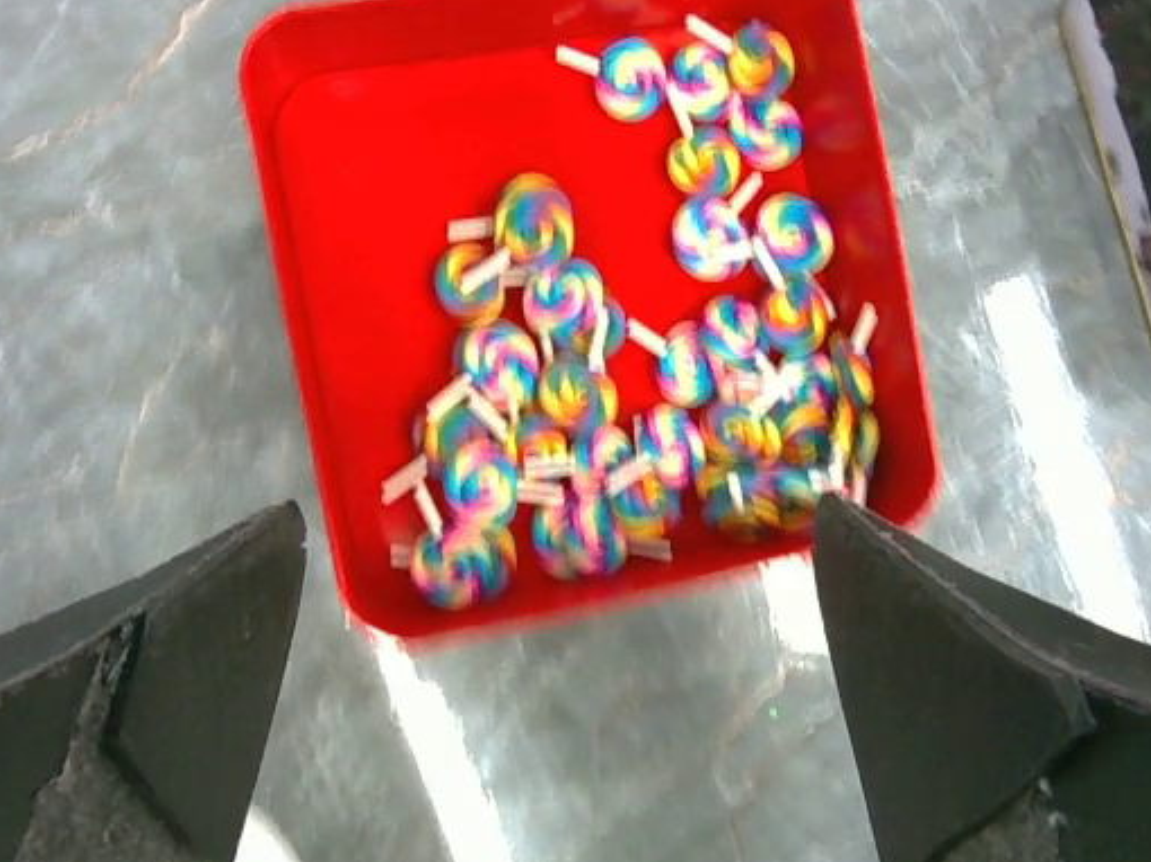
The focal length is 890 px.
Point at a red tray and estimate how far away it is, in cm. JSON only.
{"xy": [396, 104], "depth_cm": 30.5}
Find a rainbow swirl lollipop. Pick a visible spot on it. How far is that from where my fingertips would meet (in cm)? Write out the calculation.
Where the fingertips would meet: pixel (556, 522), depth ≈ 14.9 cm
Rainbow swirl lollipop: pixel (700, 159), depth ≈ 31.1 cm
Forward = object depth − fingertip depth = 31.1 − 14.9 = 16.2 cm
Right of the fingertips ≈ 4.9 cm
Down from the fingertips ≈ -10.7 cm
Distance = √(forward² + right² + down²) = √(16.2² + 4.9² + (-10.7)²) = 20.0 cm
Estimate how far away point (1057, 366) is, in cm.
34.1
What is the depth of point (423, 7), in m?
0.26
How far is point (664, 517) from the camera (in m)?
0.30
